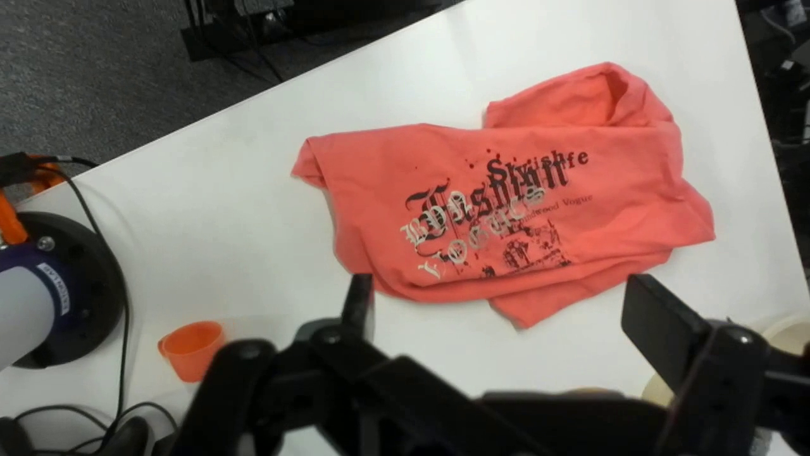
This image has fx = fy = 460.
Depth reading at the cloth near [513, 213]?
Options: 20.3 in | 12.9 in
20.3 in
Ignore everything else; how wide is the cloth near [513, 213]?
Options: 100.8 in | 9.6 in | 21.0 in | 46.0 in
9.6 in
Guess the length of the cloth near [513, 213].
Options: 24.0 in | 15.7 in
15.7 in
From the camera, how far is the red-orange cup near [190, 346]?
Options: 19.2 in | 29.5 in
19.2 in
